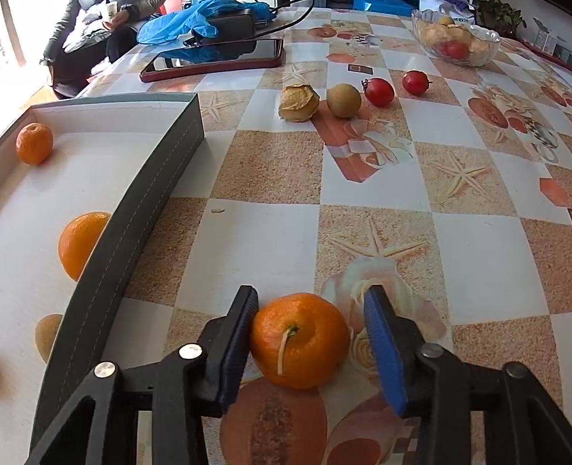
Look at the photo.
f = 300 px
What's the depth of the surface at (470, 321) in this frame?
~113mm

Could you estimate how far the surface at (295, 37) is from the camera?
~325mm

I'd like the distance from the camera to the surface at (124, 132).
~206mm

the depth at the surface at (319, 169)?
~173mm

